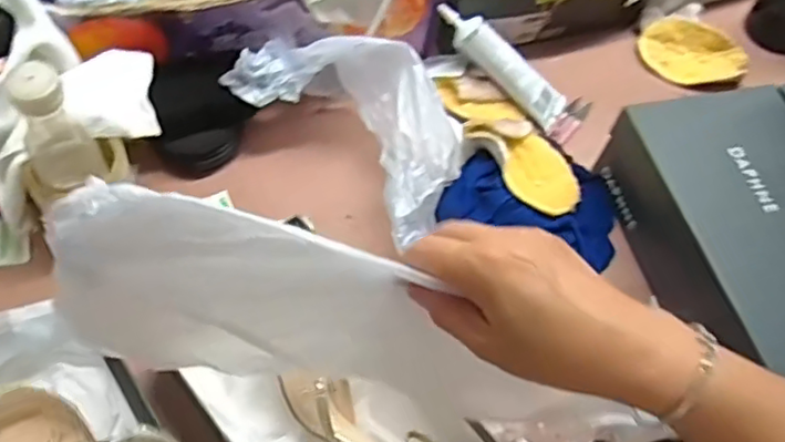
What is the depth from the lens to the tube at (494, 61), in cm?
73.8
